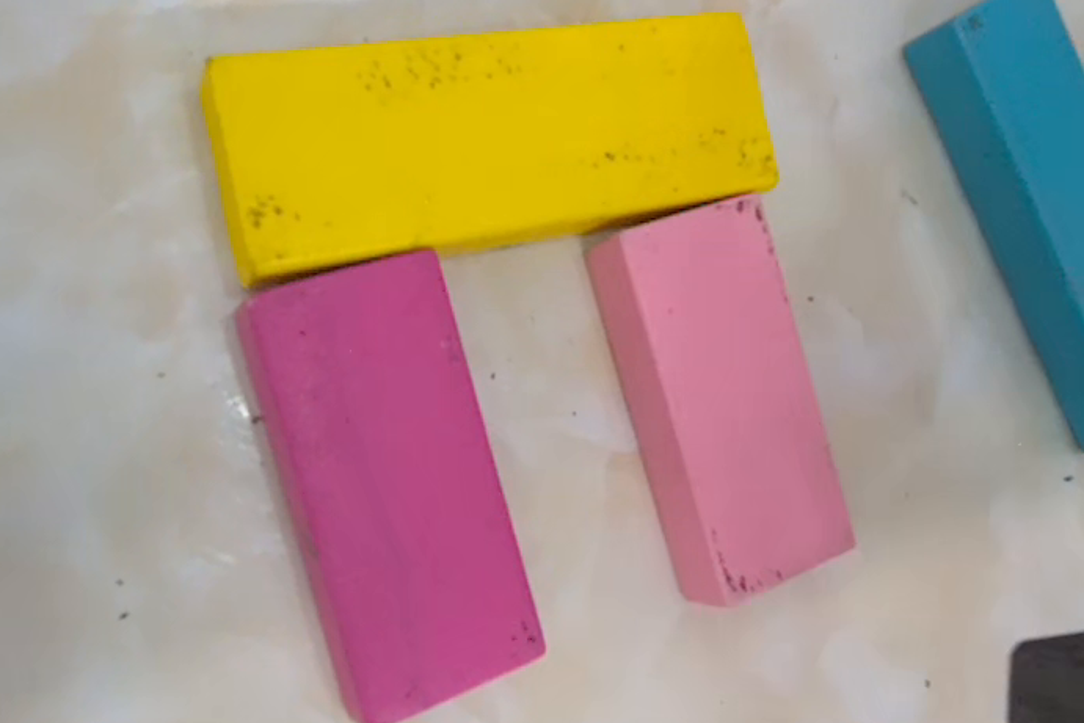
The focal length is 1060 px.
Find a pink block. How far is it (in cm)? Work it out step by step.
Position in the image: (714, 396)
Opposite edges: (669, 216), (775, 585)
Apparent size = sqrt((775 - 669)^2 + (585 - 216)^2) = 384 px
Physical size ≈ 5.9 cm
Distance from the camera = focal length * physical size / apparent size = 1060 * 5.9 / 384 = 16.3 cm
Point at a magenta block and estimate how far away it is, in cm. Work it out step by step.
Position in the image: (388, 485)
Opposite edges: (330, 271), (451, 698)
Apparent size = sqrt((451 - 330)^2 + (698 - 271)^2) = 444 px
Physical size ≈ 5.9 cm
Distance from the camera = focal length * physical size / apparent size = 1060 * 5.9 / 444 = 14.1 cm
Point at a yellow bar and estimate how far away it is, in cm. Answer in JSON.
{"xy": [487, 143], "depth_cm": 15.9}
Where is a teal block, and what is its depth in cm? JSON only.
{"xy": [1056, 209], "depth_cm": 20.6}
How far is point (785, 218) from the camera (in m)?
0.20
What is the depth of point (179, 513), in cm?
15.2
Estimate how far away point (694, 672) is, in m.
0.18
